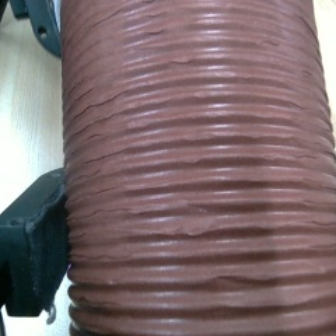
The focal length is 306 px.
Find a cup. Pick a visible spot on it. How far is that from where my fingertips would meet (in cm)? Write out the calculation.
Where the fingertips would meet: at (190, 185), depth ≈ 11.2 cm
Cup: at (199, 126), depth ≈ 5.9 cm
Forward = object depth − fingertip depth = 5.9 − 11.2 = -5.3 cm
Right of the fingertips ≈ -0.2 cm
Down from the fingertips ≈ -1.4 cm
Distance = √(forward² + right² + down²) = √((-5.3)² + (-0.2)² + (-1.4)²) = 5.5 cm
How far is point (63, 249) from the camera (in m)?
0.081
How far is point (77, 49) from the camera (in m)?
0.074
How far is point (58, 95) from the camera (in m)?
0.266
